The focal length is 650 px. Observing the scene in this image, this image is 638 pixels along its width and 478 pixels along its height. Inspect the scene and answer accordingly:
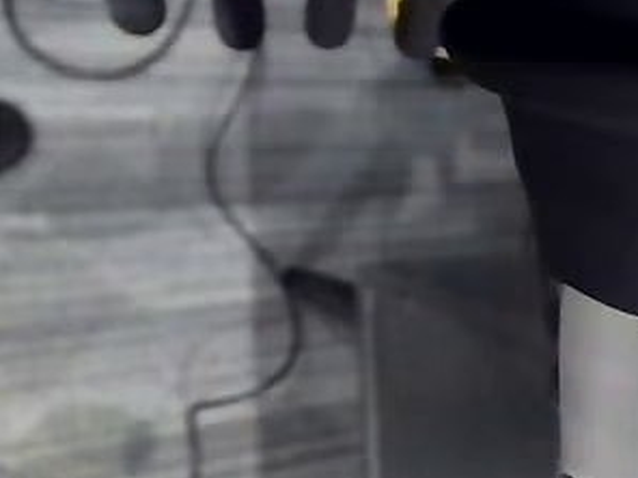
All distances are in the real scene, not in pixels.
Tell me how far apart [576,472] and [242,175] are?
61.0 centimetres

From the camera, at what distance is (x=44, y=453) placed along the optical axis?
0.631 metres

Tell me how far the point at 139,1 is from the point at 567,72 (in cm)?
10.5

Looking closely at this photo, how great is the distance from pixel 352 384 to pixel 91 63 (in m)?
0.451

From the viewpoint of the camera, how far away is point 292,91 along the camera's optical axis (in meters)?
0.704

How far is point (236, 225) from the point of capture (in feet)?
2.270

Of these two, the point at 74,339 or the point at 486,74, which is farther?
the point at 74,339

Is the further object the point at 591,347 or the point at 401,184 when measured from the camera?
the point at 401,184

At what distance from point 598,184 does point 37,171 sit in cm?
61.1

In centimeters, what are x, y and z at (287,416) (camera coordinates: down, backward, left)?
(19.2, -73.8, 3.5)

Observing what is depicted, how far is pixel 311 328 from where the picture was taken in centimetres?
74.0

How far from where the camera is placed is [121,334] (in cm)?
65.1

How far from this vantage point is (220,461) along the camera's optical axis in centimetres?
70.9

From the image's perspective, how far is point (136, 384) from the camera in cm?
66.3

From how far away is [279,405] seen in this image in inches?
28.85

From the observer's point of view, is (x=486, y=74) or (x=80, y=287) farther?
(x=80, y=287)

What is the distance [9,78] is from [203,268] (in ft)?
0.862

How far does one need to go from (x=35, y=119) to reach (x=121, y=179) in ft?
0.321

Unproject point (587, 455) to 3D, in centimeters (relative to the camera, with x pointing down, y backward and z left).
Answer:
(2.9, -9.4, -3.6)

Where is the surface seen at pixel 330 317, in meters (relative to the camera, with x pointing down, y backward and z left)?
(0.087, -0.750, -0.012)

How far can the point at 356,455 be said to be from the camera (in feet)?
2.556
